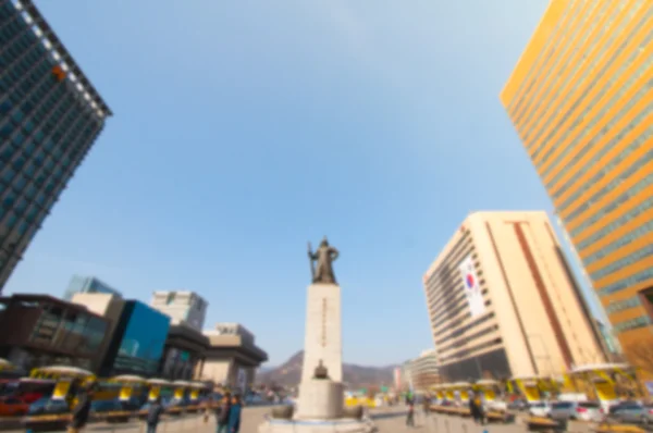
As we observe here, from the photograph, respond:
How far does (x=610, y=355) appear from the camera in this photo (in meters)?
64.6

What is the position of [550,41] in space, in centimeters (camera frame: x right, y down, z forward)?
(4334, -3385, 5750)

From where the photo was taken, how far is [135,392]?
4228cm

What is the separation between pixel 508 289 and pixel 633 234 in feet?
90.2

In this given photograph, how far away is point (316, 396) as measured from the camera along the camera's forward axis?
14156 millimetres

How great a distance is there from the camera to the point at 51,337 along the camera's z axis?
3741cm

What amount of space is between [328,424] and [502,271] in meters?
69.5

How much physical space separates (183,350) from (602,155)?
87302mm

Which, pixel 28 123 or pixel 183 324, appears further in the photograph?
pixel 183 324

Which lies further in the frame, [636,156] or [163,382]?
[636,156]

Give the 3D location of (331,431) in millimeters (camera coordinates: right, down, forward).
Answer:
(198, 8692, 12000)

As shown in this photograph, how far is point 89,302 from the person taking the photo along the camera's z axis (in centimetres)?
4925

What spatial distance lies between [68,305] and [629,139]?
81.7m

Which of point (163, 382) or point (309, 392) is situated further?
point (163, 382)

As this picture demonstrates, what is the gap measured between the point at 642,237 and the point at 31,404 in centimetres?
6850

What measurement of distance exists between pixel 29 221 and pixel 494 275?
90561 mm

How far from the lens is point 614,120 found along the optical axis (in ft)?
148

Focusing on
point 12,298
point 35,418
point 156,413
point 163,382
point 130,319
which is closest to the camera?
point 156,413

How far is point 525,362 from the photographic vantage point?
58031mm

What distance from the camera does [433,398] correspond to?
181 ft

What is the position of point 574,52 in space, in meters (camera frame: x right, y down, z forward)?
(43.20, -28.58, 51.78)

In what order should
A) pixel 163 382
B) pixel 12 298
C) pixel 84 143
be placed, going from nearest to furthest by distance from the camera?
pixel 163 382 → pixel 12 298 → pixel 84 143

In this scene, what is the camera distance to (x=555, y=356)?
59.5 metres
